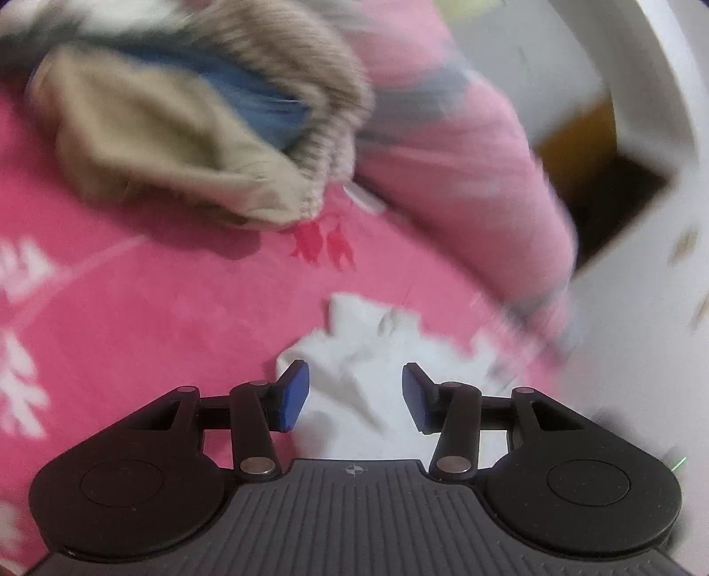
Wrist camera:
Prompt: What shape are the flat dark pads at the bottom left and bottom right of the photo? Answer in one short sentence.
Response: They are rounded, like discs.

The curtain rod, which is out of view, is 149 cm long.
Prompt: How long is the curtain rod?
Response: 149 cm

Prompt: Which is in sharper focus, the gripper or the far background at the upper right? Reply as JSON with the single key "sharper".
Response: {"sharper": "gripper"}

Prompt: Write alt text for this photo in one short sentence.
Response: A black gripper with blue-lined fingertips reaches toward a white cloth on a bright pink bedspread, with other fabrics behind.

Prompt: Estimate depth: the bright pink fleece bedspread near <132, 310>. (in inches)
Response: Approx. 6 inches

